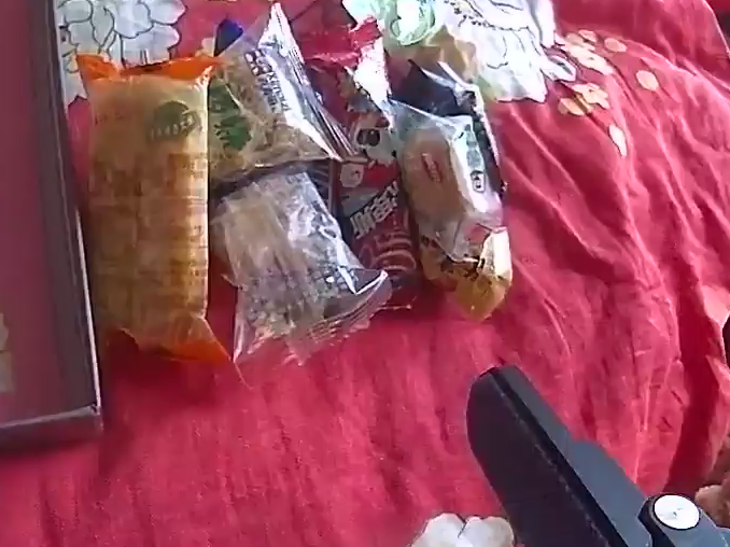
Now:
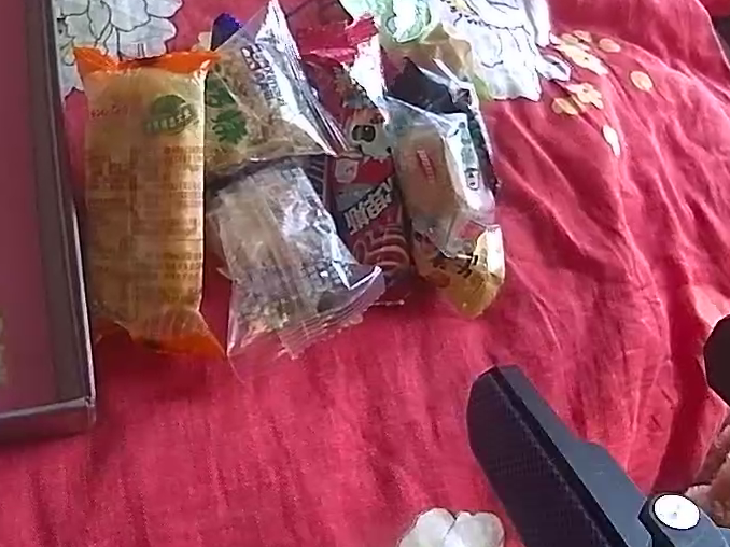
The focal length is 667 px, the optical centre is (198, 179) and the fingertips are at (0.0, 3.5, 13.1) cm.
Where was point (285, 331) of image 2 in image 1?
[292, 336]
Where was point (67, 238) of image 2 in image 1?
[71, 246]
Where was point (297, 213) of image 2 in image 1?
[302, 219]
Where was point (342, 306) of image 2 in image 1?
[349, 311]
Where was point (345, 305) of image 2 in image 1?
[351, 310]
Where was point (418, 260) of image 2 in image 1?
[425, 263]
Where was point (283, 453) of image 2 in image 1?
[292, 459]
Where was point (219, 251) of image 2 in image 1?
[224, 257]
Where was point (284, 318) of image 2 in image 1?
[291, 323]
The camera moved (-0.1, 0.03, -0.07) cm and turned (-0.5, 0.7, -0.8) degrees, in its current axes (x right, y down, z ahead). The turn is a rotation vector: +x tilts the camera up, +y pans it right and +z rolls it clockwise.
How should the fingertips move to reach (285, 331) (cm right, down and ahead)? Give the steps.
Match in image 1: (292, 336)
Lens distortion: small
Corrected for the turn = (292, 336) rotated by (0.5, -0.7, 0.8) degrees = (281, 331)
Shift in x = 281 - 285 = -4 px, too small to triangulate
Depth by eye: about 20.4 cm
Right of the camera: about 2.7 cm
Down from the camera: about 4.8 cm
Offset = (right, down, depth) - fingertips = (2.7, 4.8, 20.4) - (0.0, 3.5, 13.1) = (2.7, 1.3, 7.3) cm
Between the fingers? no
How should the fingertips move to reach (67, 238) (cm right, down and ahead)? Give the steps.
Match in image 1: (71, 246)
Lens distortion: small
Corrected for the turn = (71, 246) rotated by (0.5, -0.7, 0.8) degrees = (62, 238)
Shift in x = 62 - 67 = -5 px, too small to triangulate
Depth by eye: about 22.2 cm
Right of the camera = (x - centre x) * depth / focal length = (67 - 198) * 22.2 / 667 = -4.4 cm
Down from the camera = (y - centre y) * depth / focal length = (238 - 179) * 22.2 / 667 = 2.0 cm
Offset = (right, down, depth) - fingertips = (-4.4, 2.0, 22.2) - (0.0, 3.5, 13.1) = (-4.4, -1.5, 9.1) cm
Between the fingers? no
